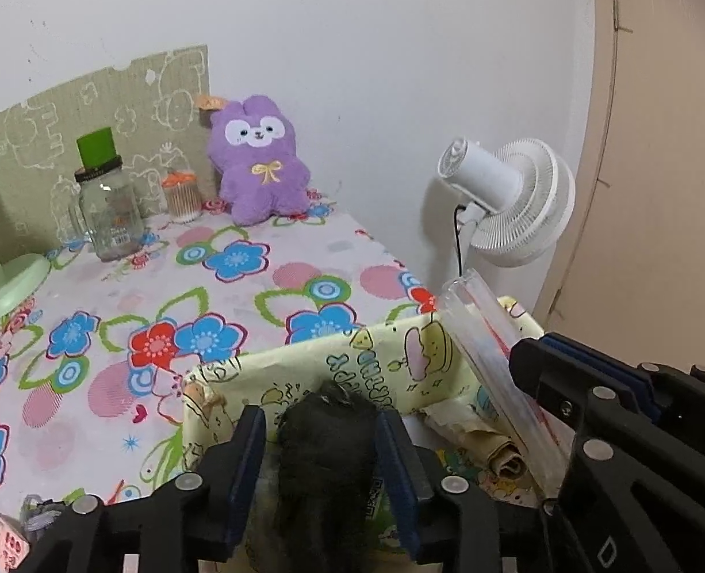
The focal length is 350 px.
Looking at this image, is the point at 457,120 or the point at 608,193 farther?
the point at 608,193

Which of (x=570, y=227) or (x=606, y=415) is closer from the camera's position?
(x=606, y=415)

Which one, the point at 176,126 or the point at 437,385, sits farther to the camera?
the point at 176,126

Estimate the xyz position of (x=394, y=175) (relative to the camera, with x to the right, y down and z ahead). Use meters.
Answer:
(0.093, -0.240, 0.735)

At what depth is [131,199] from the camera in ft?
1.367

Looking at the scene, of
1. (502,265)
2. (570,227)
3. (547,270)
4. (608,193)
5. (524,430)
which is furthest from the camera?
(547,270)

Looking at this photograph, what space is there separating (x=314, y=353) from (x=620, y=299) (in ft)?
3.625

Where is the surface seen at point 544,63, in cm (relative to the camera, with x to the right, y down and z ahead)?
(52.8, -61.0, 71.0)

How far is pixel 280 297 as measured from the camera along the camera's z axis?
357mm

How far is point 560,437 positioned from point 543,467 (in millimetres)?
13

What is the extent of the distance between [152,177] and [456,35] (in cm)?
66.9

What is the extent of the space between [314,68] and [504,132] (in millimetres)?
517

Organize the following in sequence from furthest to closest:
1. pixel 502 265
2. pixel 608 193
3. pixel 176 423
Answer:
1. pixel 608 193
2. pixel 502 265
3. pixel 176 423

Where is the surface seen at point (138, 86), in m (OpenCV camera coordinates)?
(-0.324, -0.332, 0.422)

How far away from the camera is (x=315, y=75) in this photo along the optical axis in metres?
0.548

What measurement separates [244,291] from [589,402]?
0.342m

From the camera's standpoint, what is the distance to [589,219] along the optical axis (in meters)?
0.938

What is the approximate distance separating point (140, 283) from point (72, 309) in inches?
3.85

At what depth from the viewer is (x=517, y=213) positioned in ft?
2.029

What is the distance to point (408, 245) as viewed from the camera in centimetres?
86.1

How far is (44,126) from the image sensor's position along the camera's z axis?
0.364 m

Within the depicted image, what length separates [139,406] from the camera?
23.7cm

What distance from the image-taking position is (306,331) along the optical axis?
1.040 feet
